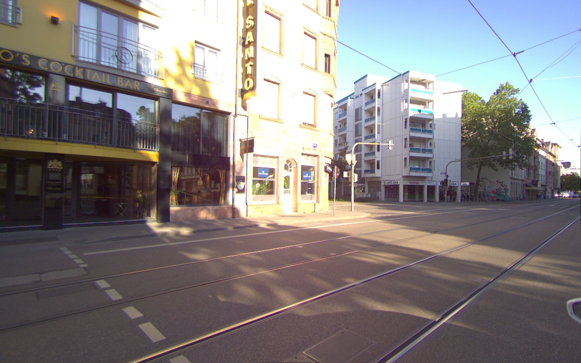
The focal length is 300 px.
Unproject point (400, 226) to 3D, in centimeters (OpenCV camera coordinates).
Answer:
(428, 165, 1186)

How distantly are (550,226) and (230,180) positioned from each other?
46.9ft

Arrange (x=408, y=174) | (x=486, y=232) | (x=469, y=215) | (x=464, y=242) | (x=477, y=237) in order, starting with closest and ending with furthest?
(x=464, y=242) → (x=477, y=237) → (x=486, y=232) → (x=469, y=215) → (x=408, y=174)

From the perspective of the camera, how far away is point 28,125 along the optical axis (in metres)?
9.58

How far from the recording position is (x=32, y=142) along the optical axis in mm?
9004

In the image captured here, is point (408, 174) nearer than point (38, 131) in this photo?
No

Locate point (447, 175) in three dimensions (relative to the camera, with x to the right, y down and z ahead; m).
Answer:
(24.73, -1.19, 47.53)

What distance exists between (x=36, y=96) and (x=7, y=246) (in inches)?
200

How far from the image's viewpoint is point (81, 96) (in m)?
10.6

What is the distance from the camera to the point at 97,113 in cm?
1096

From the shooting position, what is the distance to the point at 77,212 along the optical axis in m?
12.1

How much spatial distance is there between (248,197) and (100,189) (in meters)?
8.86

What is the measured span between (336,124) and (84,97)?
52.1 meters

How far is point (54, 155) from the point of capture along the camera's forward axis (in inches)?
382

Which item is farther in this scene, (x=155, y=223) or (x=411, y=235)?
(x=155, y=223)

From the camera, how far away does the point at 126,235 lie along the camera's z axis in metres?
9.07

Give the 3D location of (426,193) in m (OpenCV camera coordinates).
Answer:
(23.20, 1.59, 51.56)

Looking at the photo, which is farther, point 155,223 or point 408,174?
point 408,174

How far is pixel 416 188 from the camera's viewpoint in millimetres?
50539

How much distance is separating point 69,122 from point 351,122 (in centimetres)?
5049

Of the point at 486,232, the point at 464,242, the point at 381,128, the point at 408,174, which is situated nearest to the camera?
the point at 464,242

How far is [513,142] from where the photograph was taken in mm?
52893

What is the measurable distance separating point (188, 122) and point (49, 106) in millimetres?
4884
